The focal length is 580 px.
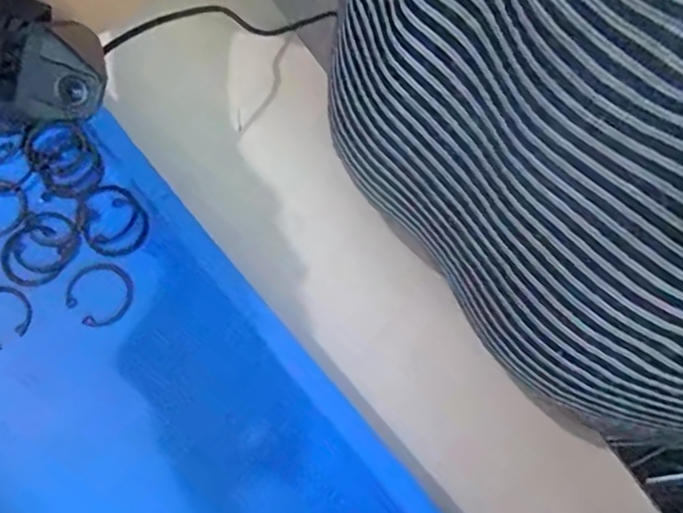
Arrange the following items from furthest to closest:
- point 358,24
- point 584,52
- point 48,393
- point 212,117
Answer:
1. point 212,117
2. point 48,393
3. point 358,24
4. point 584,52

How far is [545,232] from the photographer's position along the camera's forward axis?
21.4 centimetres

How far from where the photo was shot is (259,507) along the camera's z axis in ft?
0.939

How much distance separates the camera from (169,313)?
0.311 metres

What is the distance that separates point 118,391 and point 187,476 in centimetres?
5.9

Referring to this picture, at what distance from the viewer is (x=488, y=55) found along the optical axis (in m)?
0.208

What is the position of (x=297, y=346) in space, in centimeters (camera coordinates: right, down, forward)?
(-2.5, 4.9, 31.5)

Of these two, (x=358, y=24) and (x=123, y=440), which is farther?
(x=123, y=440)

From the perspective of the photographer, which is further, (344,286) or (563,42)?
(344,286)

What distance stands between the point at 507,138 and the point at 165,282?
191 millimetres

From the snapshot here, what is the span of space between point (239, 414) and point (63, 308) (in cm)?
11.2

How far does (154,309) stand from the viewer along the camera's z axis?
309mm

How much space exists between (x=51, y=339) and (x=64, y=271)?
1.53 inches

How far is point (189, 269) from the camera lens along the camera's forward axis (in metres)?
0.315

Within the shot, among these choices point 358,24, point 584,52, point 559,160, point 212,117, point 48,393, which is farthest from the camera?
point 212,117

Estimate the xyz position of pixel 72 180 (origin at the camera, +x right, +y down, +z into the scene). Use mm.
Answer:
(-161, -45, 336)

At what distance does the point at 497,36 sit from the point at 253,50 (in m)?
0.220

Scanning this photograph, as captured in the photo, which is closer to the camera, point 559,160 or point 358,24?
point 559,160

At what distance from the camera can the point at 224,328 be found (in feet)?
1.033

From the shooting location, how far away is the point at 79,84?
20.3 cm

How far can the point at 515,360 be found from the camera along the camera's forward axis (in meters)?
0.250

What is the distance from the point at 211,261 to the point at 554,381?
18.0cm

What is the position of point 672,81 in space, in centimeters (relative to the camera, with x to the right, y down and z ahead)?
(8.5, -4.5, 16.3)
